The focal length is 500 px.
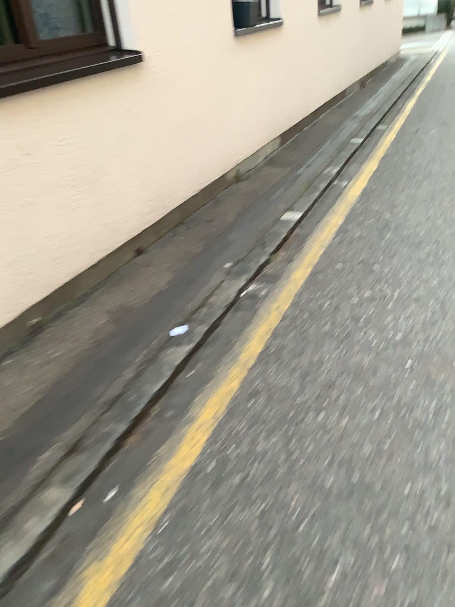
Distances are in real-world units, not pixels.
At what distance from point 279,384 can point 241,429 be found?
0.90 feet

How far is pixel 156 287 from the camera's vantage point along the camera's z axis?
2.67 metres

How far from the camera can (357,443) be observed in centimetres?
164

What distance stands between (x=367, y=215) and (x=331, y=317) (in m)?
1.43

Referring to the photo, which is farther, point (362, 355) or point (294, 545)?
point (362, 355)

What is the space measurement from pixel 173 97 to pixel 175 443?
7.51 ft

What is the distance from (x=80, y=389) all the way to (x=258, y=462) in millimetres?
775

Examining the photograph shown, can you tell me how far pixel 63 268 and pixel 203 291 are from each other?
27.7 inches

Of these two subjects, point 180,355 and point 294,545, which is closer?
point 294,545

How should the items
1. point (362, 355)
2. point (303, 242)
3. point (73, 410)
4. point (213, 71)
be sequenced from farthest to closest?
point (213, 71) → point (303, 242) → point (362, 355) → point (73, 410)

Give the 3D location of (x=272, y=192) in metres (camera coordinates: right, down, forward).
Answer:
(0.37, -0.83, 4.00)

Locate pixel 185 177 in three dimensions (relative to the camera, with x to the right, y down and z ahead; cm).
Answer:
(-29, -82, 347)

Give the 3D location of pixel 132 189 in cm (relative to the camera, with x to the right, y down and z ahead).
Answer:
(-54, -62, 290)

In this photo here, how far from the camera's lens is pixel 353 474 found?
153 cm

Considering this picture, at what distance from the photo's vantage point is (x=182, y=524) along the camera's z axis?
4.69 ft

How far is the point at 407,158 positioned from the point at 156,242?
9.02ft

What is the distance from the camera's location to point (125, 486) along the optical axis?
1.58m

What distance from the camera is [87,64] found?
94.6 inches

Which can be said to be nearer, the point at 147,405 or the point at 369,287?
the point at 147,405

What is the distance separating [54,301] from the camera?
2438 mm

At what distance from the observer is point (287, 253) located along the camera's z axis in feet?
9.96

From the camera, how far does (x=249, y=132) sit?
4.47 m

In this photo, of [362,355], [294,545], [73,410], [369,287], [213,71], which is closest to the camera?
[294,545]
